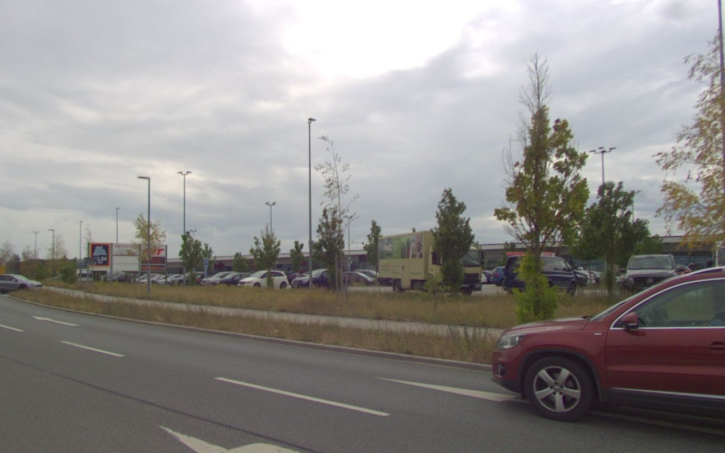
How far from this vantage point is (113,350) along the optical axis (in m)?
10.2

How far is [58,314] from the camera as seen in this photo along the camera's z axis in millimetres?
20910

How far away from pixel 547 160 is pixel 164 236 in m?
31.3

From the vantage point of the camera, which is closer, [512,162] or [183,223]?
[512,162]

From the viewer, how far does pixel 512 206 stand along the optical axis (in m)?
11.0

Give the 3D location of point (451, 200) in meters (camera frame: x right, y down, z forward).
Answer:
(4.11, -1.13, 25.33)

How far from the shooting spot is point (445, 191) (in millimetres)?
25721

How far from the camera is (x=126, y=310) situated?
62.3ft

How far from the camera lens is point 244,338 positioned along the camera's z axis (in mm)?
12783

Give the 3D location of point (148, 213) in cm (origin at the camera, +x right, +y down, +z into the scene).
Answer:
(-1273, -75, 3015)

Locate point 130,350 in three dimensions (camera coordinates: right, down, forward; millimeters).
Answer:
(-4840, 2499, 10383)

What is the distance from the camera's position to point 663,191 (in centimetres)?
1489

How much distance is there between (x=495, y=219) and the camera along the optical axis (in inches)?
417

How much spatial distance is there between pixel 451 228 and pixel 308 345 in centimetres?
1470

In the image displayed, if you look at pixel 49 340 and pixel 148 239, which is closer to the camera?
pixel 49 340

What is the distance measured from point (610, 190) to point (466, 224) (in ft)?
20.5

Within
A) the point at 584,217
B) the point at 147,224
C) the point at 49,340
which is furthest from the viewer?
the point at 147,224

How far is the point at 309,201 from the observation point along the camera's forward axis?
32414mm

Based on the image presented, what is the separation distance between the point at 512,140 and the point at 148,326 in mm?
11934

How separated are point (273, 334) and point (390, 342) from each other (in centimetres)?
325

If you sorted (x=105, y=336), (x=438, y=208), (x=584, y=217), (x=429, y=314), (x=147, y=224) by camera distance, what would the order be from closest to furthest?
(x=584, y=217), (x=105, y=336), (x=429, y=314), (x=438, y=208), (x=147, y=224)

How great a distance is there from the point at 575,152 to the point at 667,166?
19.7 ft
